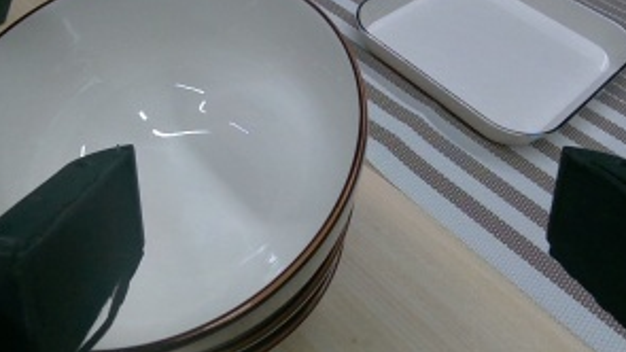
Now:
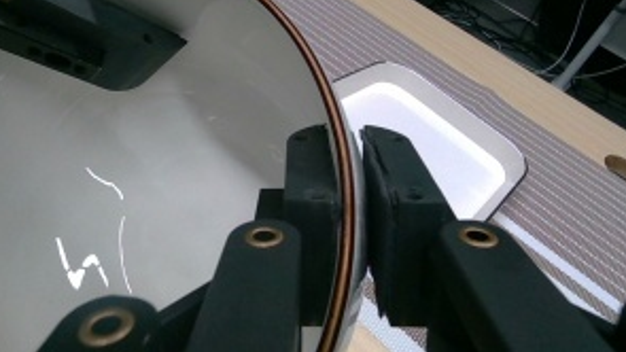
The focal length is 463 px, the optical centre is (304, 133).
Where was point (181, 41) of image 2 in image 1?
moved
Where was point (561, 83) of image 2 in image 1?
out of view
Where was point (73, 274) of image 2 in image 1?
hidden
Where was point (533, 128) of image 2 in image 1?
out of view
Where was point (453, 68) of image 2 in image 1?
out of view
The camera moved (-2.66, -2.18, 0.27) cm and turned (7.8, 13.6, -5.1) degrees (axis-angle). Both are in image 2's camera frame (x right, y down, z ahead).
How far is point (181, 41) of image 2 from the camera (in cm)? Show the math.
Same point in image 1: it moved, so can't triangulate
Estimated depth ≈ 11.0 cm
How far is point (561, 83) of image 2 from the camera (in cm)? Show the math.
Same point in image 1: out of view, so can't triangulate
Estimated depth ≈ 188.6 cm
